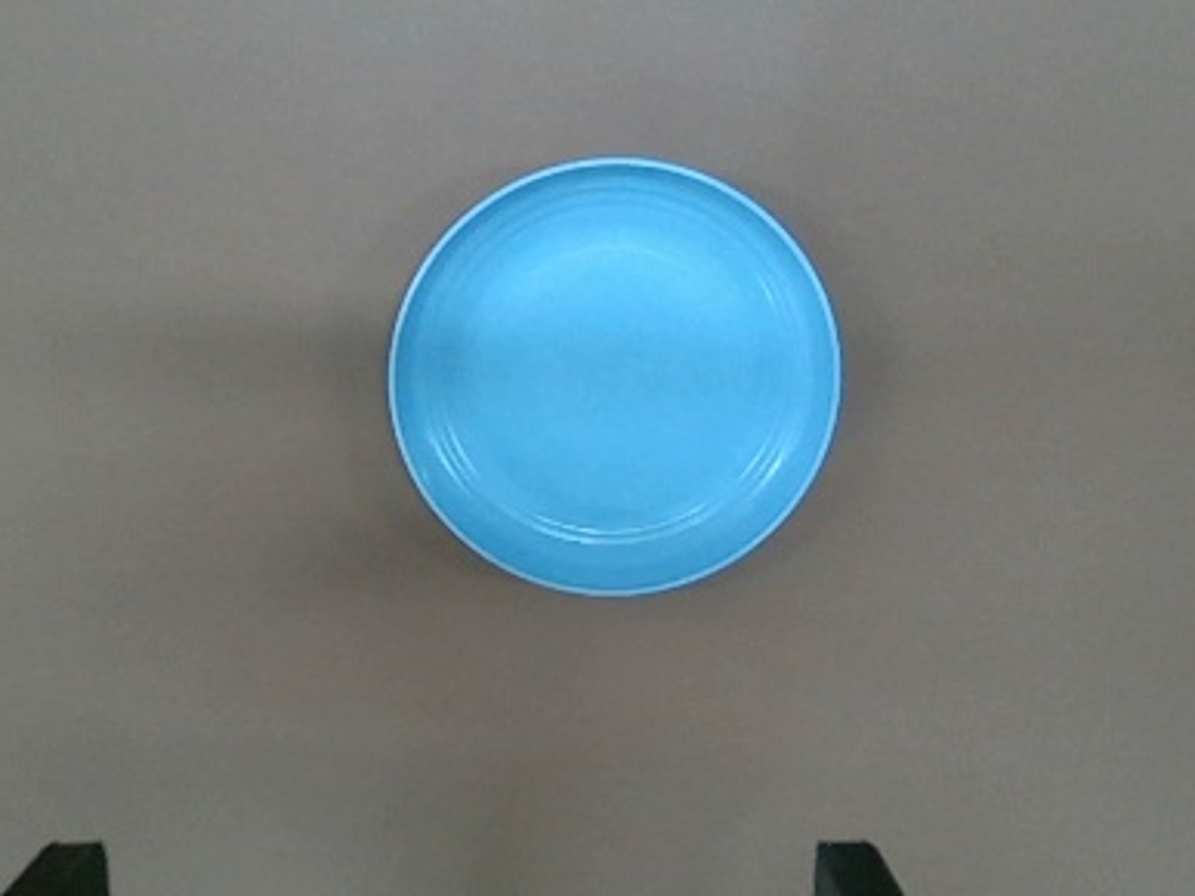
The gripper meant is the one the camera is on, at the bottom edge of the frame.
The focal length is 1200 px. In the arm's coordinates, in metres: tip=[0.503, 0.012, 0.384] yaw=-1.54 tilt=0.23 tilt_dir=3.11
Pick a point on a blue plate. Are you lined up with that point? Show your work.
Blue plate: pixel (616, 341)
Where the gripper would land: (526, 288)
Gap right in the picture ≈ 0.039 m
Gap up in the picture ≈ -0.025 m
Picture right, in the arm's axes = (cos(yaw), sin(yaw)) = (cos(-1.54), sin(-1.54)) = (0.031, -1.000)
Picture up, in the arm's axes = (-sin(yaw), cos(yaw)) = (1.000, 0.031)
Move = gap right × picture right + gap up × picture up = 0.039 × (0.031, -1.000) + (-0.025) × (1.000, 0.031) = (-0.024, -0.040) m
New position = tip + move = (0.503, 0.012) + (-0.024, -0.040) = (0.479, -0.028) m
Length of the move = √((-0.024)² + (-0.040)²) = 0.047 m
Lined up (within 0.02 m)? 0.047 ≥ 0.02, so no
